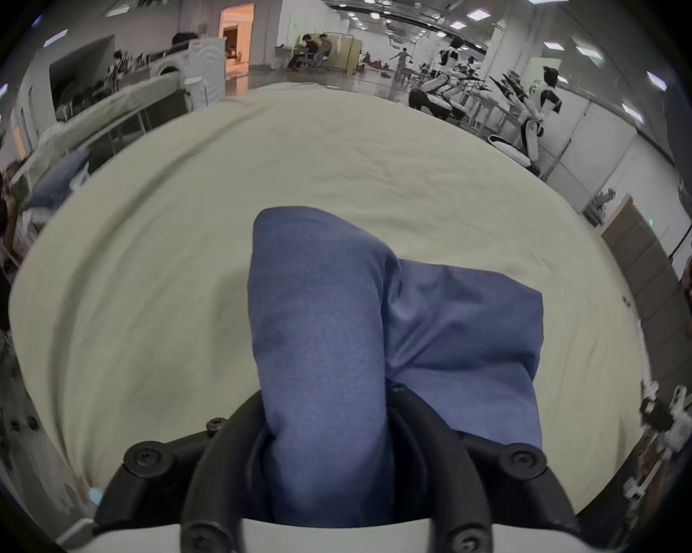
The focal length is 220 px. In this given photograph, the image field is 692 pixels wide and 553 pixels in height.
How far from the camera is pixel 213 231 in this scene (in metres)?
0.158

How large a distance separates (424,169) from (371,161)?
87 millimetres

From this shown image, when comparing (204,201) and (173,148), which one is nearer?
(204,201)

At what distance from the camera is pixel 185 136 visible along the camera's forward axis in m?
0.248

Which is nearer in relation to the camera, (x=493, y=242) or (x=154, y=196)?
(x=154, y=196)

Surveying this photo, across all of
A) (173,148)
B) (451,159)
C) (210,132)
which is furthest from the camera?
(451,159)

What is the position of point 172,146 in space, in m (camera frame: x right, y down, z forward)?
(-0.260, -0.201, 0.225)

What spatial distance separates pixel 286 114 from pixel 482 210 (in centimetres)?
39.1

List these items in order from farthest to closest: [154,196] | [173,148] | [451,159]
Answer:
[451,159] > [173,148] > [154,196]

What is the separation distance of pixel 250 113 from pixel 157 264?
0.384m

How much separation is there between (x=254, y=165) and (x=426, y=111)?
148.57 inches

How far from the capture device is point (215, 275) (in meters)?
0.142

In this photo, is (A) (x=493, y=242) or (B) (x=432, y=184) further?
(B) (x=432, y=184)

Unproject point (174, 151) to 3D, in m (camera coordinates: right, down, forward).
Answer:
(-0.241, -0.182, 0.217)

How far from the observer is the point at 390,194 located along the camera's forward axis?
0.228 m

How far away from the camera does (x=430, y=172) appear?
0.292 metres

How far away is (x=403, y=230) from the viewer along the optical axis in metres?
0.196

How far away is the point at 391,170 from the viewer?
26.5 cm

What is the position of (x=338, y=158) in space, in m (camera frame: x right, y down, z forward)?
(-0.009, -0.151, 0.257)

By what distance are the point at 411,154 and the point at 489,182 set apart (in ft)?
0.574

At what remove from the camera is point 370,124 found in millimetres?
383

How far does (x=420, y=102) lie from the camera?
2.617 m
